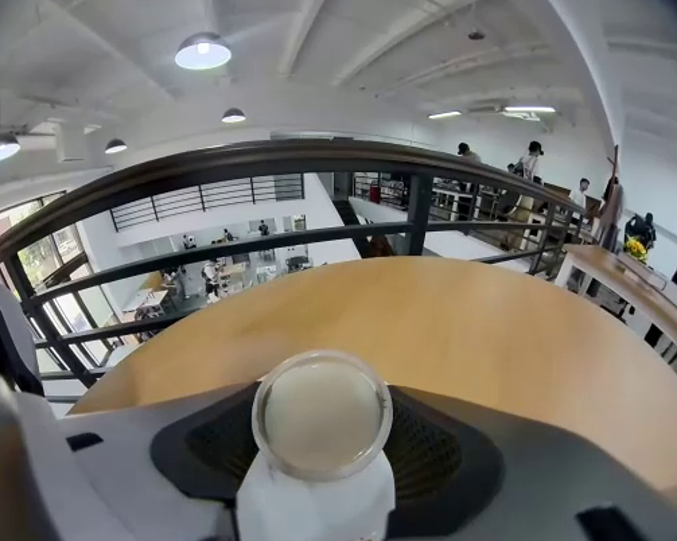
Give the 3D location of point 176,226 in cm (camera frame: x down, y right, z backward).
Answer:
(-133.5, -452.4, -478.4)

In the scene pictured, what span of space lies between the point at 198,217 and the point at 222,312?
20.284 ft

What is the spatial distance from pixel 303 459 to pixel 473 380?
0.591 feet

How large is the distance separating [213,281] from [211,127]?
4.067 metres

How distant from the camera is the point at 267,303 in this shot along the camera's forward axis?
0.267 m

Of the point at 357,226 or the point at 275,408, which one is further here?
the point at 357,226

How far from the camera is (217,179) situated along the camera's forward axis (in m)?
0.384

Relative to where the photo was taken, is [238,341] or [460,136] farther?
[460,136]

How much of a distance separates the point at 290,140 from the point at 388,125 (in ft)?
21.875

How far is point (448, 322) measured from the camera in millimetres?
238

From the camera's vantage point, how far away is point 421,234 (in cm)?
64.4

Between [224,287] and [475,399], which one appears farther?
[224,287]

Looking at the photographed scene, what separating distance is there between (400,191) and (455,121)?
11.112 ft

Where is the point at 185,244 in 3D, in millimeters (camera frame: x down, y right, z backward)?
(-849, -4424, -5034)

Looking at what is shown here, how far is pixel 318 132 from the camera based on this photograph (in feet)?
16.797

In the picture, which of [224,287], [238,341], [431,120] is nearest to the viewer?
[238,341]

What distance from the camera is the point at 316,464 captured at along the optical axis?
60 millimetres

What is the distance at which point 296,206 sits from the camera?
5619 mm

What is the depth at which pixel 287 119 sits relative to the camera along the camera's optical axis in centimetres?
469.2

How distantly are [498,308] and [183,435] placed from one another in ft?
1.197

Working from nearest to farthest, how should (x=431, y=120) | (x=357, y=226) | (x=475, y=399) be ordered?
(x=475, y=399) → (x=357, y=226) → (x=431, y=120)

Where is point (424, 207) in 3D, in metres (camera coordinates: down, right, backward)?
(-0.197, 0.268, -0.606)

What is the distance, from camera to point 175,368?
0.526ft
